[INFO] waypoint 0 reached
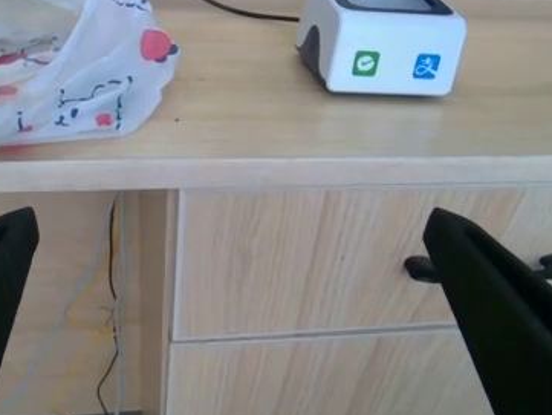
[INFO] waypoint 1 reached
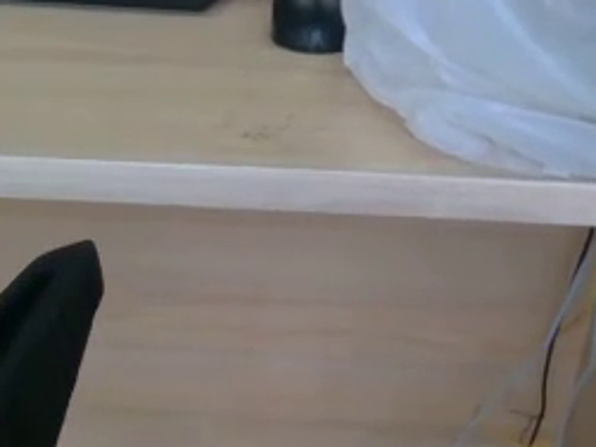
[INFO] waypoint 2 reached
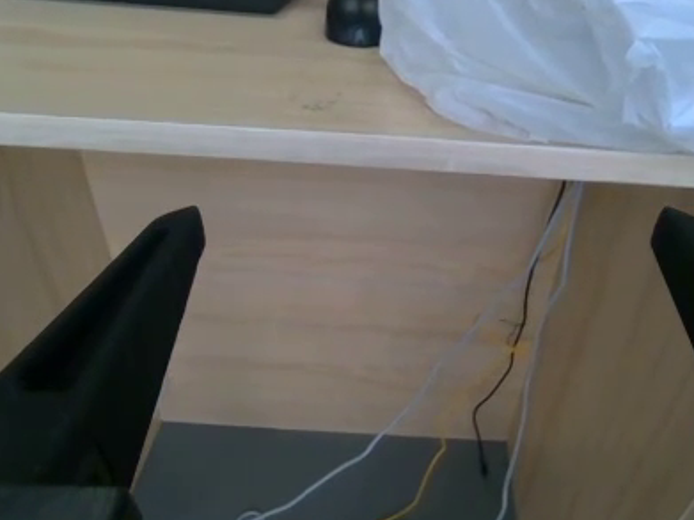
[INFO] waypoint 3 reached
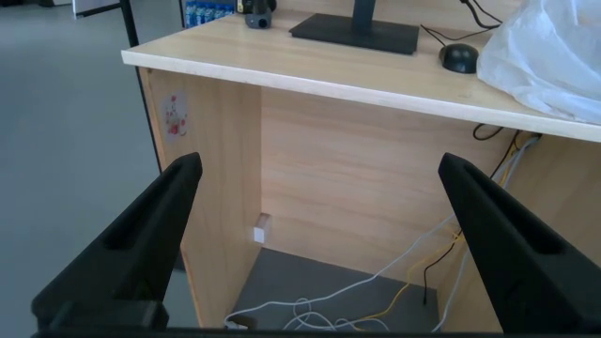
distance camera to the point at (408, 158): 33 inches
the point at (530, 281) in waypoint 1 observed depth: 31 inches
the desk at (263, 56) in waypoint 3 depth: 17 inches
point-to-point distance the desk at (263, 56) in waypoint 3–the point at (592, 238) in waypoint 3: 25 inches
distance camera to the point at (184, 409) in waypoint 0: 17 inches
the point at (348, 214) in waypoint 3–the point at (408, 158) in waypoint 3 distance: 11 inches
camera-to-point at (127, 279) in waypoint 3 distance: 3 inches
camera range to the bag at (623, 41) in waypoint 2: 8 inches
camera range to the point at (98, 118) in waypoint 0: 11 inches
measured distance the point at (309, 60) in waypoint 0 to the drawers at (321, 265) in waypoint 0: 7 inches
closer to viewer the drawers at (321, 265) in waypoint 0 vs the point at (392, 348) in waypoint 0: the drawers at (321, 265) in waypoint 0
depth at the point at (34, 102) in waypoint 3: 90 inches
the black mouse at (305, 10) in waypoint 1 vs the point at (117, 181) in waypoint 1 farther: the black mouse at (305, 10) in waypoint 1
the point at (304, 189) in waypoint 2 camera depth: 32 inches
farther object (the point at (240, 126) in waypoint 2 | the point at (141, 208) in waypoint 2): the point at (141, 208) in waypoint 2
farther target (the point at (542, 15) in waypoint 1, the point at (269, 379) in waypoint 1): the point at (269, 379) in waypoint 1
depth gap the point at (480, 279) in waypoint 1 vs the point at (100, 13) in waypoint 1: 14 inches
